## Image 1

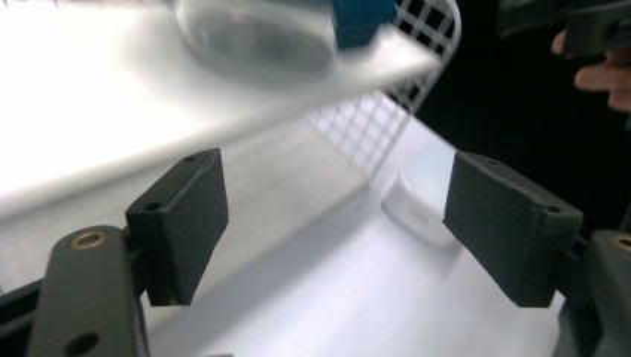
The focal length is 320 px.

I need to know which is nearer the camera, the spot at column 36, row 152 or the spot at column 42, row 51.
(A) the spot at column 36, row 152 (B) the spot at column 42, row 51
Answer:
(A)
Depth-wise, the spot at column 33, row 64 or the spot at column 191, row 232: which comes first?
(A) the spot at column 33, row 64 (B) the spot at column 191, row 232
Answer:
(B)
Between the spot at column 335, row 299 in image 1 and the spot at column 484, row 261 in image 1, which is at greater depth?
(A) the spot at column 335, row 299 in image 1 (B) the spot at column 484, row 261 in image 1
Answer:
(A)
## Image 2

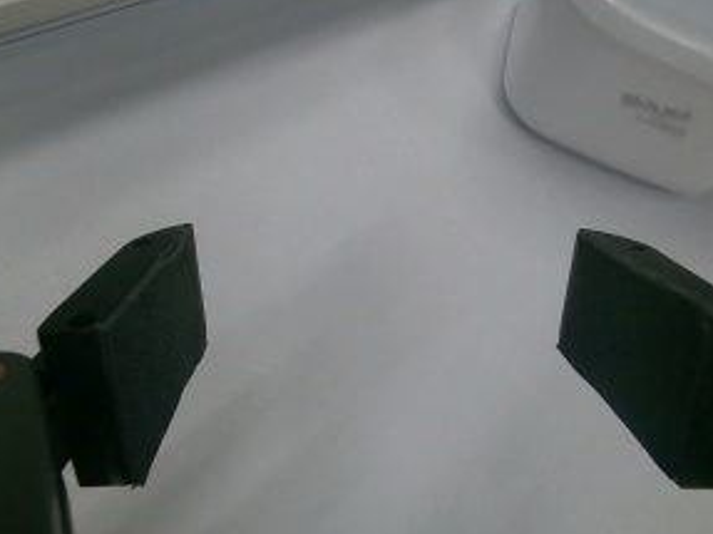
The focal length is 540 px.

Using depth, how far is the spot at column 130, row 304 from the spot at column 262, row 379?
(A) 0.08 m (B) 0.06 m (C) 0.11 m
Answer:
(A)
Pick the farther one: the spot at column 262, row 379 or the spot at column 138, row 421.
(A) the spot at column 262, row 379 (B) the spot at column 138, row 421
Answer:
(A)
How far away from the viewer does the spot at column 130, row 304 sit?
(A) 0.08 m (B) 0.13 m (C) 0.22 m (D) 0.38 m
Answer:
(A)
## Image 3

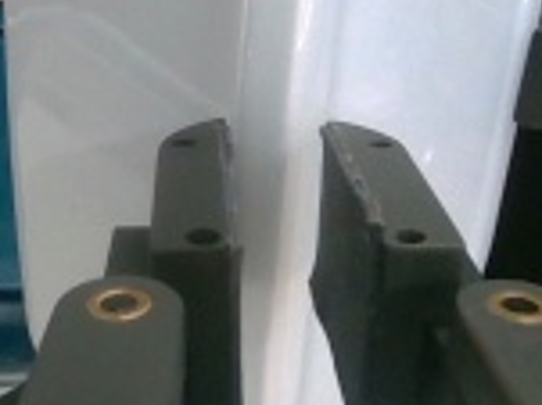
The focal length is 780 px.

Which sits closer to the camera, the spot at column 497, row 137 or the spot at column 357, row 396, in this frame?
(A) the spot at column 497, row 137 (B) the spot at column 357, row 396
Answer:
(B)
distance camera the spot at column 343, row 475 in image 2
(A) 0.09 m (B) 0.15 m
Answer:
(B)
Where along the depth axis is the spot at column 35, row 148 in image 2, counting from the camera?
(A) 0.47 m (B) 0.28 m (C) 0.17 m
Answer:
(C)
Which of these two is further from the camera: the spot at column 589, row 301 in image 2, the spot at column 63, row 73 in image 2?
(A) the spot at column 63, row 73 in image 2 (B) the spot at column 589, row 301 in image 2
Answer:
(A)
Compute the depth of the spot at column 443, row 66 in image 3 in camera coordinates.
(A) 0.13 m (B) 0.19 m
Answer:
(B)
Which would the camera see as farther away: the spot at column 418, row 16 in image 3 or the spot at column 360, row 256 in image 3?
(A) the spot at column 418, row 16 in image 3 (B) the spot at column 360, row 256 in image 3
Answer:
(A)
